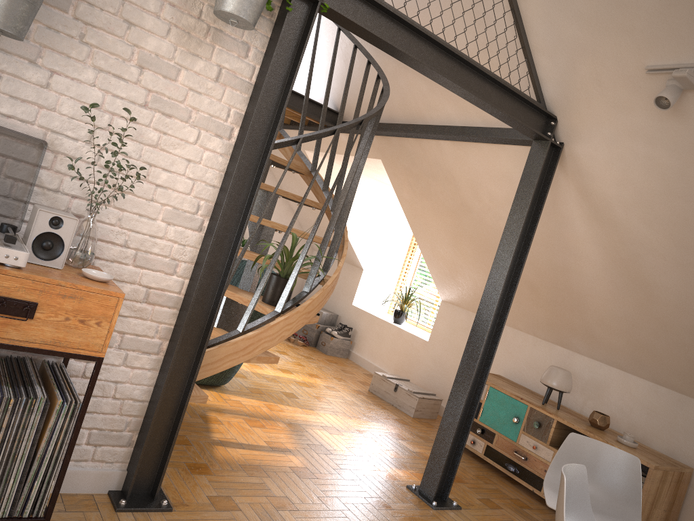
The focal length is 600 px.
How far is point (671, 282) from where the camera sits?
378 cm

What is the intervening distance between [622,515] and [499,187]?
2.51 m

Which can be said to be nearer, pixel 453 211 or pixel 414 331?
pixel 453 211

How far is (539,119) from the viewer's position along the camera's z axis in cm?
370

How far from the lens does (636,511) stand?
2.56m

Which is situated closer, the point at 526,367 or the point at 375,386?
the point at 526,367

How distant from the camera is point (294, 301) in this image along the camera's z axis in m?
3.33

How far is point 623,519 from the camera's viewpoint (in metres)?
2.52

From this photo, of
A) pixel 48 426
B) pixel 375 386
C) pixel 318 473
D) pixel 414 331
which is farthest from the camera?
pixel 414 331

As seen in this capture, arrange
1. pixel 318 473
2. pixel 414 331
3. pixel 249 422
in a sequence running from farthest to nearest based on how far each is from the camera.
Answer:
pixel 414 331
pixel 249 422
pixel 318 473

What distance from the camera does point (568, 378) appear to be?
4.64 metres

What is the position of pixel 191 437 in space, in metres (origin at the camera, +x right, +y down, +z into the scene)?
(-0.91, 1.18, 3.51)

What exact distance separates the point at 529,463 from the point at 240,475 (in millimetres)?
2340

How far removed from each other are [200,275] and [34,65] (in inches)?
40.3

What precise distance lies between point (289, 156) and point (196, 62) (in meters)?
2.34

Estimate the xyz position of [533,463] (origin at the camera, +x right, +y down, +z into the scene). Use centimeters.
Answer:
(138, 169, 445)

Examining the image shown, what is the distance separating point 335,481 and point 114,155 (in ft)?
7.72

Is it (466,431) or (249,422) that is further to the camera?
(249,422)

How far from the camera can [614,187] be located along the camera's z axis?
3680mm

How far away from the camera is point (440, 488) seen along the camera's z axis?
3797mm

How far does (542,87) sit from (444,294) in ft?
9.98

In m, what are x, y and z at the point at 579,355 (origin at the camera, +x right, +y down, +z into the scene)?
(1.94, 1.01, 5.03)

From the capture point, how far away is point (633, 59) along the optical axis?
10.1 feet
